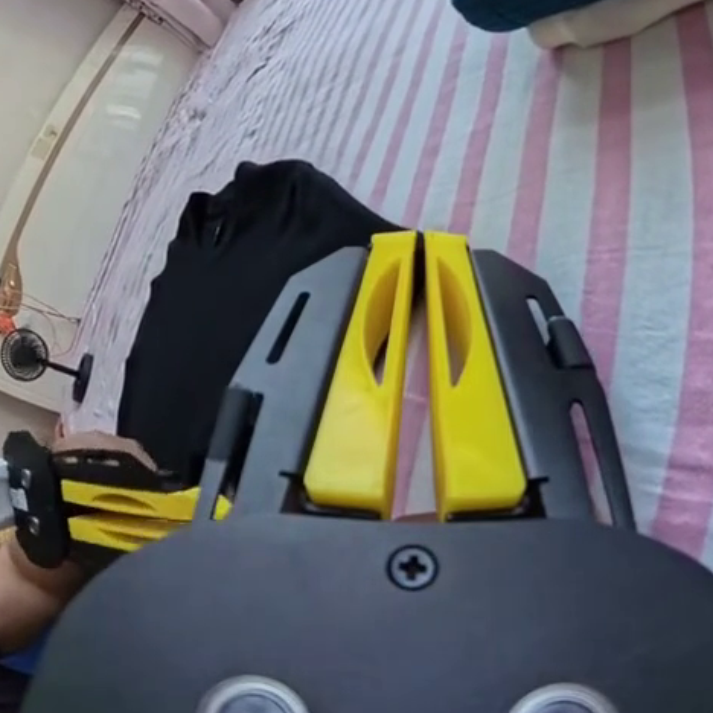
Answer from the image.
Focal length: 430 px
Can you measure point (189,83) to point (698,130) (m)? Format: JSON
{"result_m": 2.49}
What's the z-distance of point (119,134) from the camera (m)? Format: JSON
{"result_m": 1.89}
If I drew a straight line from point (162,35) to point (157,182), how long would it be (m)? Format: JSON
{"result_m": 1.23}
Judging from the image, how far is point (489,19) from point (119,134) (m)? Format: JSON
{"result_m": 2.39}
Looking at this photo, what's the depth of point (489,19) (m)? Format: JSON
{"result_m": 0.16}
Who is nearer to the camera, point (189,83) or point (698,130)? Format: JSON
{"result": "point (698,130)"}
